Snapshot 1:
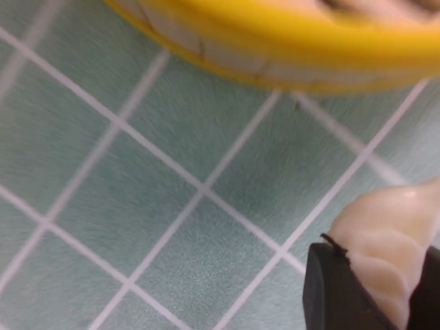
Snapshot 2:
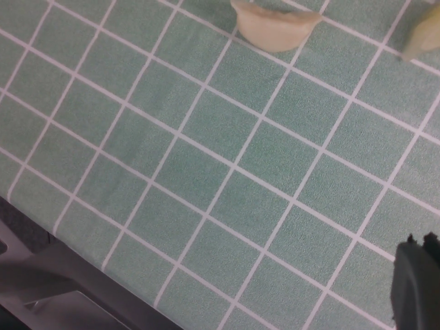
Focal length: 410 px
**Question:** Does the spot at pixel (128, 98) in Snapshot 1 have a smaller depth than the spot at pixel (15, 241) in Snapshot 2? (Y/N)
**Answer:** Y

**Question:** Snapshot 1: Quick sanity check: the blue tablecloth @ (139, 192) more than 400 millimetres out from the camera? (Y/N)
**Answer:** N

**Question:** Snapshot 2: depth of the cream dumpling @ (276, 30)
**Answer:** roughly 273 millimetres

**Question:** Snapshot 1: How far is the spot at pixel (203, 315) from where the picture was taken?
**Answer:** roughly 159 millimetres

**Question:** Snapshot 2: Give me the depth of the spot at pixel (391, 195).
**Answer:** roughly 263 millimetres

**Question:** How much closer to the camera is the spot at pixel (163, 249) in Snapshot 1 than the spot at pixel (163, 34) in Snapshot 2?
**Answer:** 165 millimetres

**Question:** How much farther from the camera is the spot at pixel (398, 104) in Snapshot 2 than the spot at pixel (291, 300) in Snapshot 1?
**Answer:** 108 millimetres

